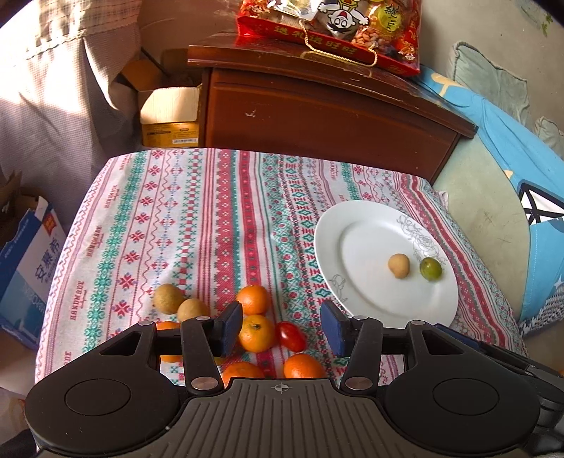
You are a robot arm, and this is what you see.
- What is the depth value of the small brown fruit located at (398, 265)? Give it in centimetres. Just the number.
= 28.4
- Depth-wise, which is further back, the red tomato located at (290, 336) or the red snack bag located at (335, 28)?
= red snack bag
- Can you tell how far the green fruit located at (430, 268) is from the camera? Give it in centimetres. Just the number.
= 28.9
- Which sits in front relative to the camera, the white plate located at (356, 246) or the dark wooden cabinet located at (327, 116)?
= white plate
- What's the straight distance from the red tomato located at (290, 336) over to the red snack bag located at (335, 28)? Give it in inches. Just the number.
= 21.3
